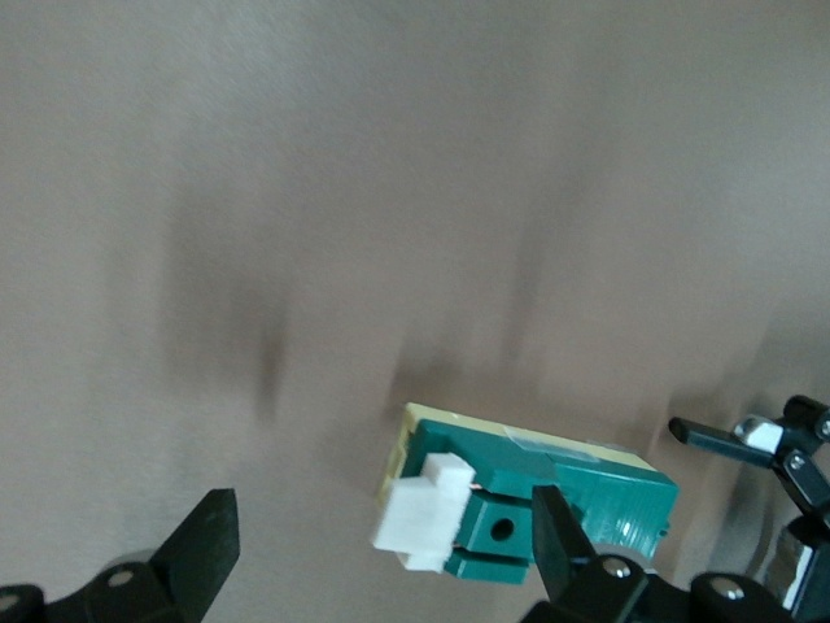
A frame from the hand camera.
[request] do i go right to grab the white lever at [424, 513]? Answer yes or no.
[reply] Yes.
